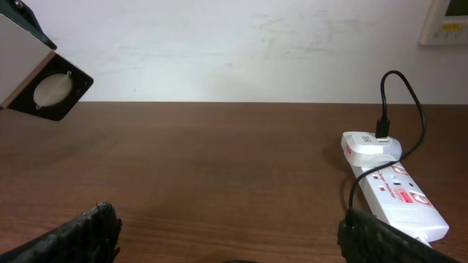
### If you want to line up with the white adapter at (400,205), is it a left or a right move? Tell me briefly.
In this image, the white adapter at (400,205) sits on the gripper's right.

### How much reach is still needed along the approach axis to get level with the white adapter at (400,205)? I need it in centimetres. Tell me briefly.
The axial distance from the jaws to the white adapter at (400,205) is 14 cm.

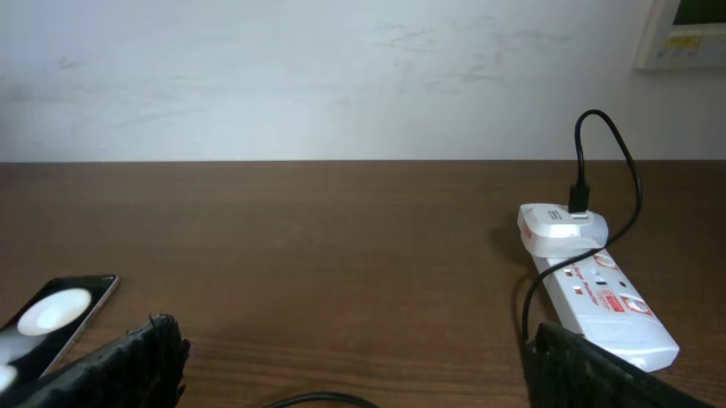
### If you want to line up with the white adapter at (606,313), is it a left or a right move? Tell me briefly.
In this image, the white adapter at (606,313) sits on the gripper's right.

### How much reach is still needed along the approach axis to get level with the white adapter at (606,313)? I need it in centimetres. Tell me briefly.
The axial distance from the jaws to the white adapter at (606,313) is 15 cm.

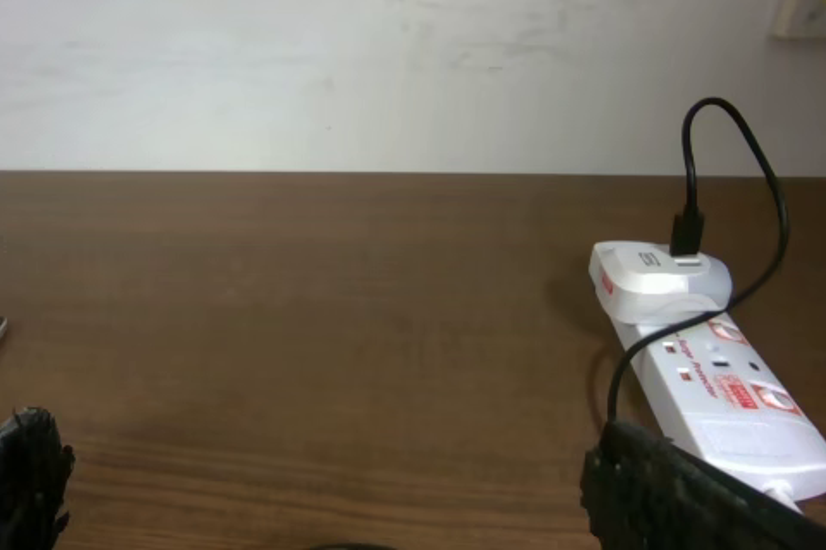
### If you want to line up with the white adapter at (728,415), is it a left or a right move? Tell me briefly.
In this image, the white adapter at (728,415) sits on the gripper's right.

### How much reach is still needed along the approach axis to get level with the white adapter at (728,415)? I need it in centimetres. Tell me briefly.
The axial distance from the jaws to the white adapter at (728,415) is 14 cm.

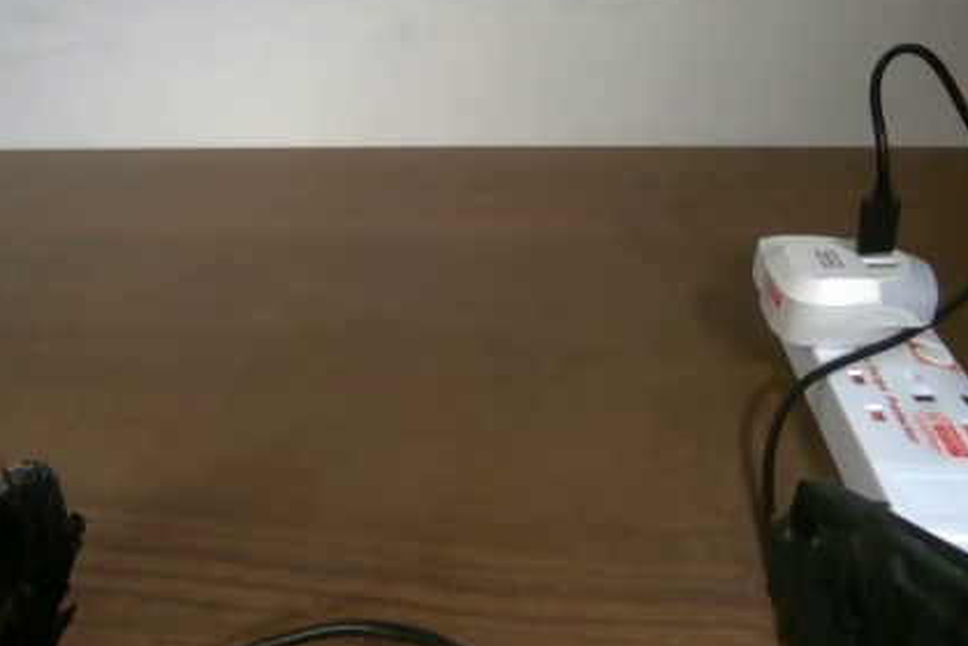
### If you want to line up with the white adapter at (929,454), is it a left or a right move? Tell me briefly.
In this image, the white adapter at (929,454) sits on the gripper's right.

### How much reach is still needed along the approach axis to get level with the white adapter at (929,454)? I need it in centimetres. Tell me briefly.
The axial distance from the jaws to the white adapter at (929,454) is 15 cm.

